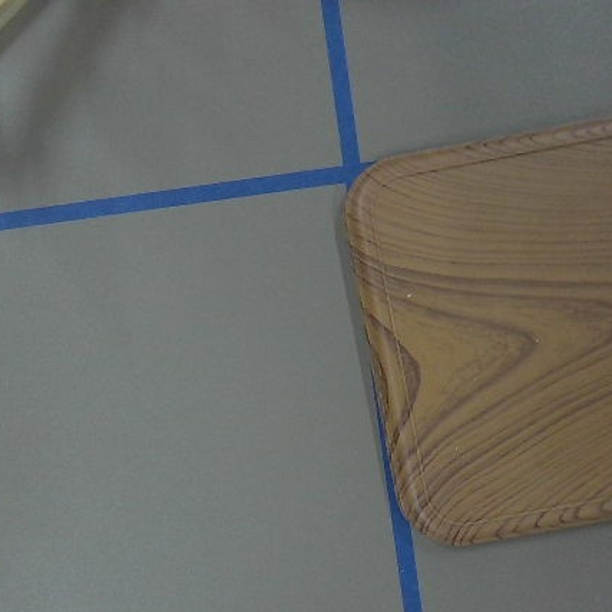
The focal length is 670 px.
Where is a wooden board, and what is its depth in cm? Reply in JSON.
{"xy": [535, 268], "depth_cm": 35.9}
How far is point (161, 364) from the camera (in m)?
0.377
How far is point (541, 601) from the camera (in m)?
0.362
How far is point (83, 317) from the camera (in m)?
0.380
